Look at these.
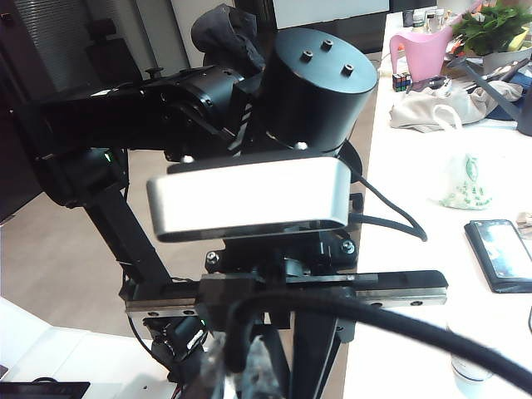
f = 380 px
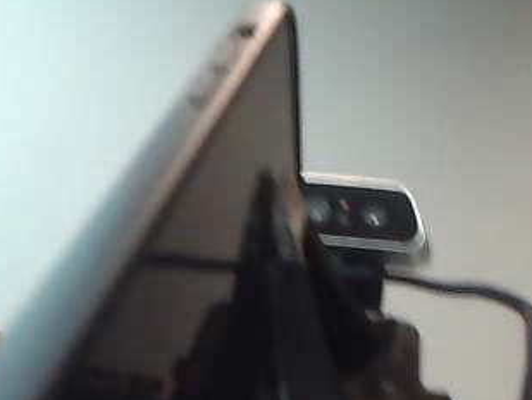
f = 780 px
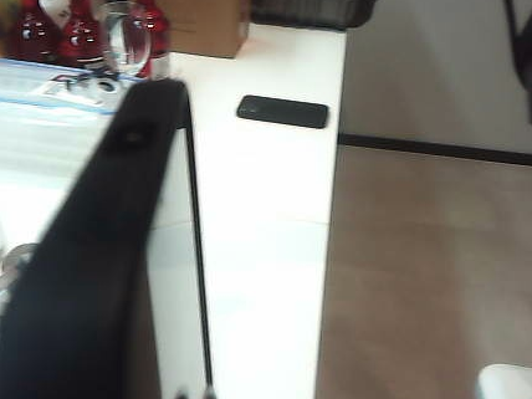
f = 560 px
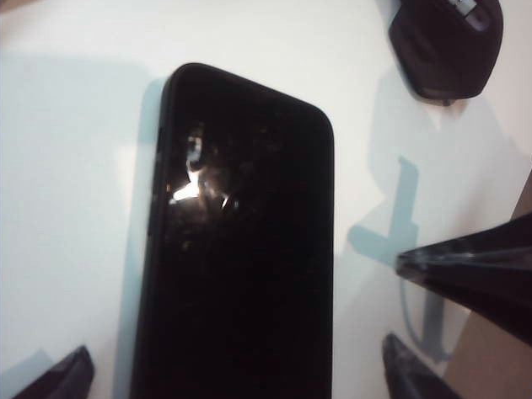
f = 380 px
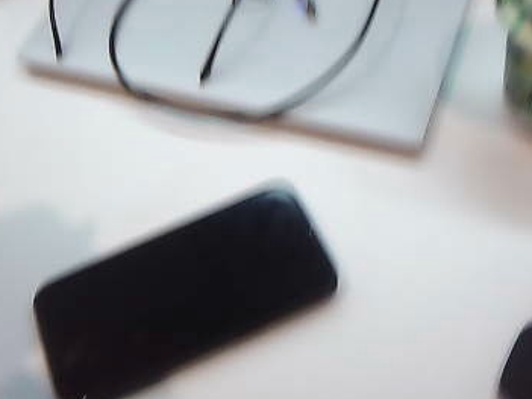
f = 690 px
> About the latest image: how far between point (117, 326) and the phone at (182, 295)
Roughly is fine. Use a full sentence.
distance from point (117, 326) to the phone at (182, 295) is roughly 0.04 meters
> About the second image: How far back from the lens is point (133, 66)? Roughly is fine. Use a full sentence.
Point (133, 66) sits 1.73 meters from the camera.
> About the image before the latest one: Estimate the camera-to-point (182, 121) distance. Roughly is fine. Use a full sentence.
Point (182, 121) appears at a camera distance of 0.14 meters.
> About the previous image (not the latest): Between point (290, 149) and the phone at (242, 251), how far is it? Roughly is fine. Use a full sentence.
The segment joining the phone at (242, 251) and point (290, 149) has a length of 0.05 meters.
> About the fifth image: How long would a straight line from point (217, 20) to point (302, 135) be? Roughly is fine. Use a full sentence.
A string stretched from point (217, 20) to point (302, 135) would measure 0.12 meters.
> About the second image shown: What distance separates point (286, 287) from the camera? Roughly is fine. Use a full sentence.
The distance between the lens and point (286, 287) is 0.18 meters.
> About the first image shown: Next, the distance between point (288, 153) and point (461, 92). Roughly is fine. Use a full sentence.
The estimated distance from point (461, 92) to point (288, 153) is 1.22 meters.
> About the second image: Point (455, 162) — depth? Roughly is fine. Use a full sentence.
Looking through the camera, point (455, 162) is about 1.83 meters away.
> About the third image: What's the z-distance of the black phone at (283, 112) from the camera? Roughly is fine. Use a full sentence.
Measured from the camera, the black phone at (283, 112) is 1.03 meters away.
